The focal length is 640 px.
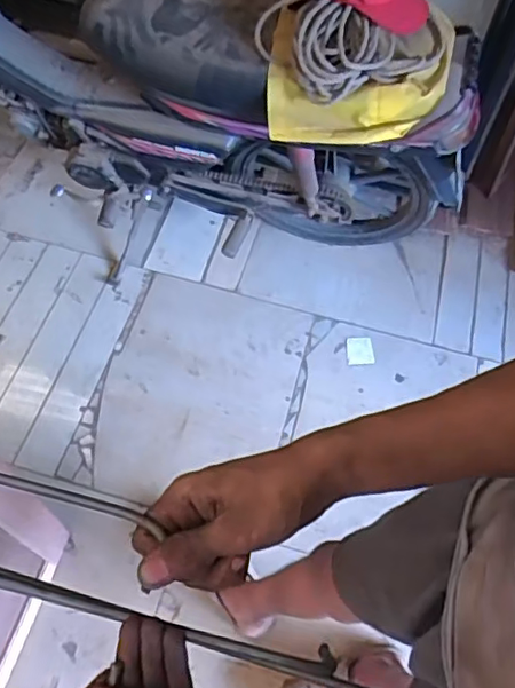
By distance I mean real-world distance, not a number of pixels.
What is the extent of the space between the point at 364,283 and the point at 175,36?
88.0 centimetres

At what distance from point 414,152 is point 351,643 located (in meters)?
0.993

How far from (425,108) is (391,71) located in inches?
3.82

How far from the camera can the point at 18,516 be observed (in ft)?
3.666

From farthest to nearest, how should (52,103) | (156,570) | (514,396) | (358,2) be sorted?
(52,103) → (358,2) → (514,396) → (156,570)

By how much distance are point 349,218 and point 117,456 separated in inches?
32.43

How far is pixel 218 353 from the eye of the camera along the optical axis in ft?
5.475

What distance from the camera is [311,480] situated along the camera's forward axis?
1.323 feet

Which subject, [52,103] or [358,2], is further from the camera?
[52,103]

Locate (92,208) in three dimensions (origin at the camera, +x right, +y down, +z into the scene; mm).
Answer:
(-442, -362, 1707)

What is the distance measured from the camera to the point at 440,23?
45.85 inches

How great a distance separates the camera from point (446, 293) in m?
1.826

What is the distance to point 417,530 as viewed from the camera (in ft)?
2.242

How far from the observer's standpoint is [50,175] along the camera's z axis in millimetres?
2036

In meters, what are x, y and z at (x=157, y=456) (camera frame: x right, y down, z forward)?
(-0.240, 0.268, 1.571)

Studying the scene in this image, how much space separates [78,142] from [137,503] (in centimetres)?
88.9

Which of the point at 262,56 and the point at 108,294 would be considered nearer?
the point at 262,56

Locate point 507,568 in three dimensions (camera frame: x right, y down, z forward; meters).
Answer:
(0.193, 0.172, 0.500)

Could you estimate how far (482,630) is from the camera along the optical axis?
1.643 feet

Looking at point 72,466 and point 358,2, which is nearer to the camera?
point 358,2

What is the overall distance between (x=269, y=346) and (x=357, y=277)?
347mm

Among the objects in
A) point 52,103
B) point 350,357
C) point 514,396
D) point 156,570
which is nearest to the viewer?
point 156,570

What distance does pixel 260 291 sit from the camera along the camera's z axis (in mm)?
1777
